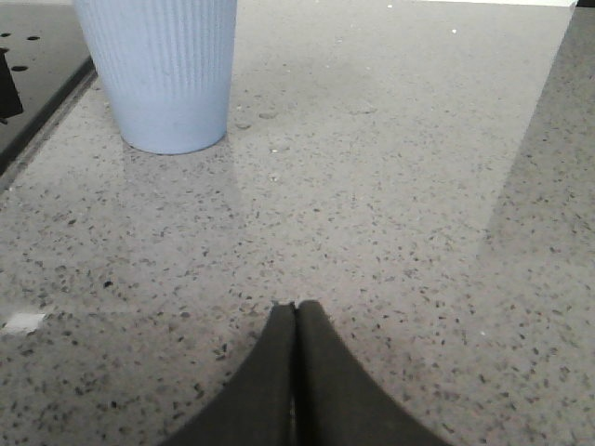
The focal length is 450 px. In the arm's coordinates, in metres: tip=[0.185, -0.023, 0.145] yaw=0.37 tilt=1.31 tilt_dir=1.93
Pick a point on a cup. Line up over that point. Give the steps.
Cup: pixel (162, 53)
Going straight down, the gripper lands at: (303, 387)
Gap right in the picture ≈ -0.055 m
Gap up in the picture ≈ 0.119 m
Picture right, in the arm's axes = (cos(yaw), sin(yaw)) = (cos(0.37), sin(0.37)) = (0.932, 0.362)
Picture up, in the arm's axes = (-sin(yaw), cos(yaw)) = (-0.362, 0.932)
Move = gap right × picture right + gap up × picture up = -0.055 × (0.932, 0.362) + 0.119 × (-0.362, 0.932) = (-0.094, 0.091) m
New position = tip + move = (0.185, -0.023) + (-0.094, 0.091) = (0.091, 0.068) m
Distance to move = √((-0.094)² + 0.091²) = 0.131 m
Lined up before the move (within 0.02 m)? 0.131 ≥ 0.02, so no
